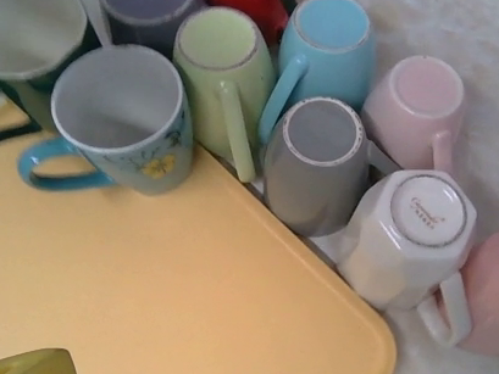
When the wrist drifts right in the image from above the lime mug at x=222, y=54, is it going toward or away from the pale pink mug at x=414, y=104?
toward
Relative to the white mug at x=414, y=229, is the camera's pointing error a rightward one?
no
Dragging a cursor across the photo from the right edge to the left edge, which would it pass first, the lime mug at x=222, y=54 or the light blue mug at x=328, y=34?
the light blue mug
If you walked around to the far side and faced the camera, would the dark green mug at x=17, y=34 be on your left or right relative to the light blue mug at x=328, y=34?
right
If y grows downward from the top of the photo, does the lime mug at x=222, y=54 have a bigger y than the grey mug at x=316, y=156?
no
